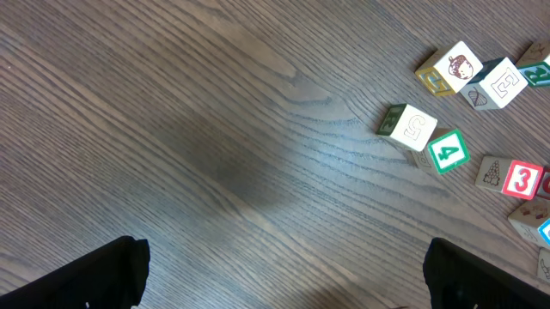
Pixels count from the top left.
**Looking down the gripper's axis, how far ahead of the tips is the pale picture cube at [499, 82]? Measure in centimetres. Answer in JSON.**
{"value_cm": 15.8}

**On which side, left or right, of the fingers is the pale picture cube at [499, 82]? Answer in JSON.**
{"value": "right"}

